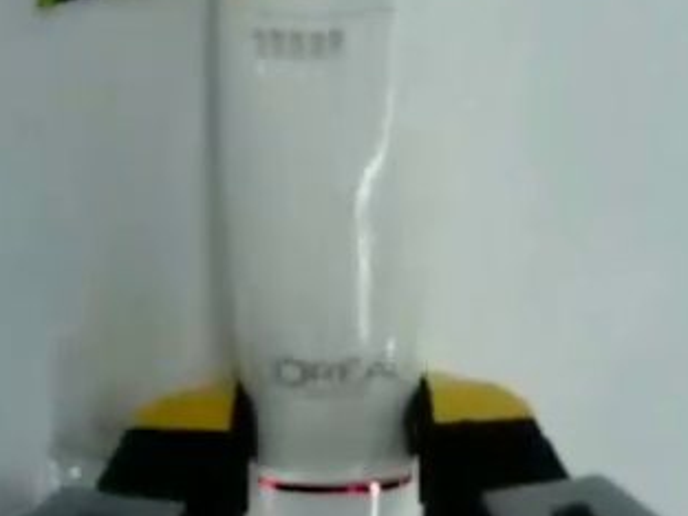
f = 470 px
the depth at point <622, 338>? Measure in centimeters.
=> Approx. 15.3 centimeters.
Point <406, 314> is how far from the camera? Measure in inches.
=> Approx. 4.4 inches.
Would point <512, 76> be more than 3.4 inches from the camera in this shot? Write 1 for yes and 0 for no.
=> 1
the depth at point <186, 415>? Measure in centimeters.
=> Approx. 9.1 centimeters.
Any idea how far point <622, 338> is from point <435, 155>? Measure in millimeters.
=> Approx. 104 millimeters.
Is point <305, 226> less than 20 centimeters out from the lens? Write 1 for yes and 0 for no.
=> 1
